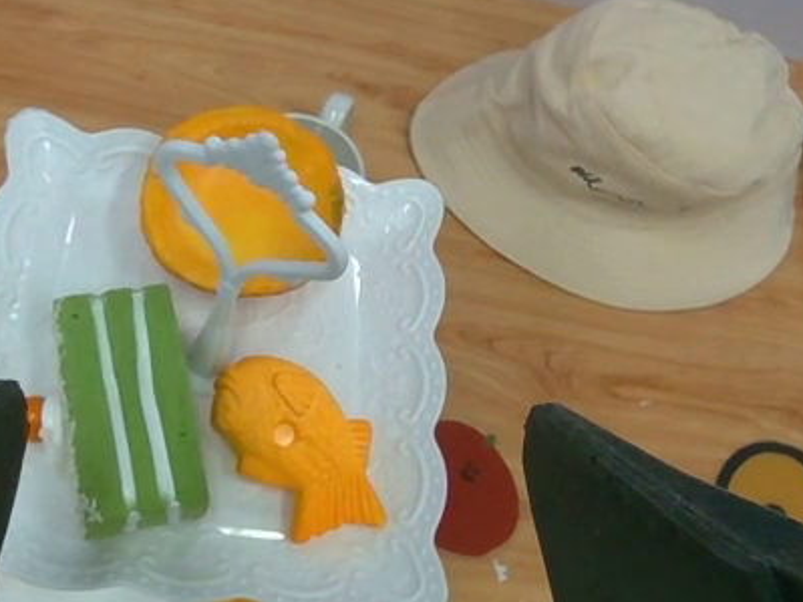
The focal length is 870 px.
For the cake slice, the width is 34 millimeters.
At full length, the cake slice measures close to 65 millimeters.
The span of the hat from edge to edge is 218 millimeters.
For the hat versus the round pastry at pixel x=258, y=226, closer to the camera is the round pastry.
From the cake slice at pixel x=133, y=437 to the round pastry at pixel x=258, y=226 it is 72 millimeters.
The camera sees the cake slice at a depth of 228 millimeters.
